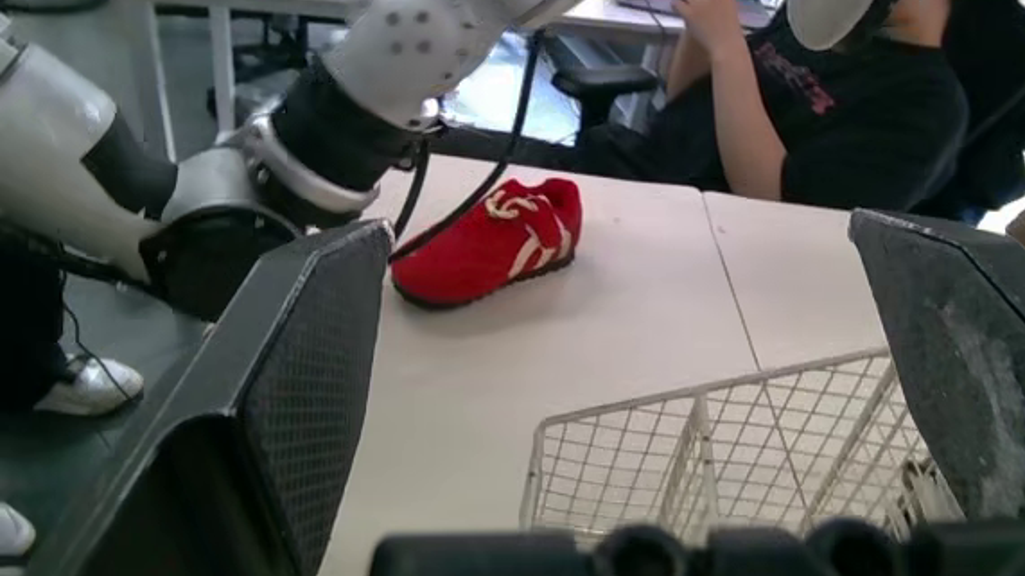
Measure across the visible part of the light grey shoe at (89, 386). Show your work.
Real span ≈ 9.0 cm
Edges: (86, 415), (93, 359)
Apparent span = √((93 - 86)² + (415 - 359)²) = 56 px
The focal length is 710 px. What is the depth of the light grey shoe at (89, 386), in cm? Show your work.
Depth = focal length × real span / apparent span = 710 × 9.0 / 56 = 114.1 cm
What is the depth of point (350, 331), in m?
0.085
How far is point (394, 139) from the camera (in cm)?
30.7
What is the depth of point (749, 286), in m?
0.595
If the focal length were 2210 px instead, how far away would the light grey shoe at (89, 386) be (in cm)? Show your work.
Depth = focal length × real span / apparent span = 2210 × 9.0 / 56 = 355.2 cm
